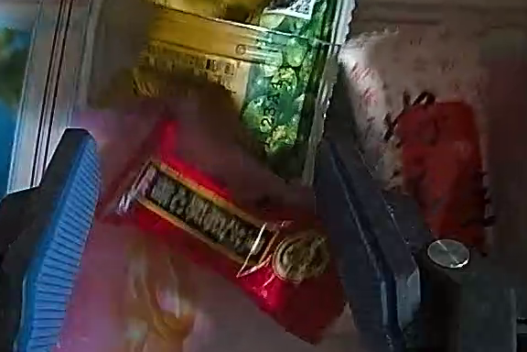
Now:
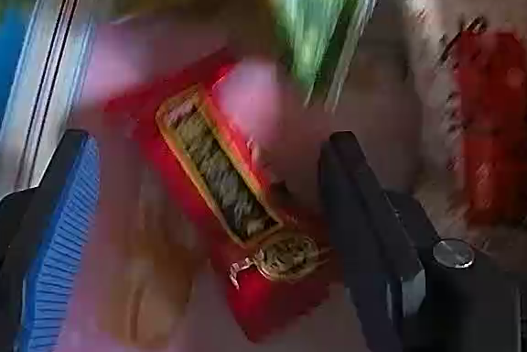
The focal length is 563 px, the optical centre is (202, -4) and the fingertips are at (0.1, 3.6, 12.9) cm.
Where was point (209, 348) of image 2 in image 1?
out of view
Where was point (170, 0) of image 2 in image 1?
[141, 90]
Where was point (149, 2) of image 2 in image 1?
[122, 91]
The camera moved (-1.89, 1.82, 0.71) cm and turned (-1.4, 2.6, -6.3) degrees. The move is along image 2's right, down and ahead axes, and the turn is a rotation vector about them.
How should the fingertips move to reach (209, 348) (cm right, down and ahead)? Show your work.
Match in image 1: out of view, so can't triangulate
Depth ~ 11.9 cm
Right of the camera ~ 0.2 cm
Down from the camera ~ 8.6 cm
From the fingertips = (right, down, depth) - fingertips = (0.2, 8.6, 11.9) - (0.1, 3.6, 12.9) = (0.1, 5.0, -1.0) cm
Between the fingers? no
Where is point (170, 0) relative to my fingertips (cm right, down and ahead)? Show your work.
Match in image 1: (141, 90)
Lens distortion: small
Without the rotation = (141, 90) rotated by (1.4, -2.6, 6.3) degrees = (106, 68)
Disparity in y = 68 - 0 = 68 px
Pixels from centre = 68 - (-4) = 72 px
Depth = (focal length * move down - pixels from centre * move ahead) / disparity = (563 * 1.82 - 72 * 0.71) / 68 = (1024.66 - 51.12) / 68 = 973.54 / 68 = 14.3 cm
Right of the camera = (x - centre x) * depth / focal length = (170 - 202) * 14.3 / 563 = -0.8 cm
Down from the camera = (y - centre y) * depth / focal length = (0 - (-4)) * 14.3 / 563 = 0.1 cm
From the fingertips = (right, down, depth) - fingertips = (-0.8, 0.1, 14.3) - (0.1, 3.6, 12.9) = (-0.9, -3.5, 1.4) cm
Between the fingers? no
